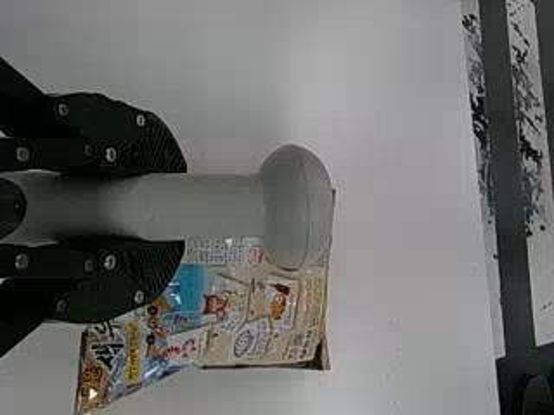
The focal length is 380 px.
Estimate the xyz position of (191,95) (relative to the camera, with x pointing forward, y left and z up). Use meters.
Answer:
(0.341, 0.076, 0.100)

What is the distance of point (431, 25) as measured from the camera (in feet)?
1.79

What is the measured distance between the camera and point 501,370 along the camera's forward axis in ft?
5.91

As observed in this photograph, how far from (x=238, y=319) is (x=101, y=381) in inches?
3.55

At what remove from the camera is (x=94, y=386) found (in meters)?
0.23

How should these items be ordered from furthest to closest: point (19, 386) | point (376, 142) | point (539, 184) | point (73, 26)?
point (539, 184) → point (376, 142) → point (73, 26) → point (19, 386)

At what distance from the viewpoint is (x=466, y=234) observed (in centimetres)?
52.8

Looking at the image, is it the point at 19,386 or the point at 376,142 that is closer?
the point at 19,386

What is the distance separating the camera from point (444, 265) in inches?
19.46

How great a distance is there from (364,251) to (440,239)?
0.462 feet

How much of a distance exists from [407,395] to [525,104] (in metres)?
2.48

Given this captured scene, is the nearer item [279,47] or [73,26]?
[73,26]

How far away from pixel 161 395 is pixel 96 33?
11.36 inches

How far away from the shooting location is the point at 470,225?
533mm

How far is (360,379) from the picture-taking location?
1.312ft

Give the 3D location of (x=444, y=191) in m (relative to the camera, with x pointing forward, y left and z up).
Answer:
(0.513, -0.236, 0.023)

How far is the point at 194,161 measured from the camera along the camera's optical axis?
0.34 metres

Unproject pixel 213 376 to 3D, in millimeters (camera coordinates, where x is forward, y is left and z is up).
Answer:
(319, 52, -142)

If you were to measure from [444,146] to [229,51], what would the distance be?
33.3cm

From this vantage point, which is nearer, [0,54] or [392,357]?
[0,54]

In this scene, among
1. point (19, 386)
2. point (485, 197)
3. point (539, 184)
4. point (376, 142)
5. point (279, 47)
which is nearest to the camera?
point (19, 386)

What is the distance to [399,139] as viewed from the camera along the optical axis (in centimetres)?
47.9

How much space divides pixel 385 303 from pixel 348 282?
60 millimetres
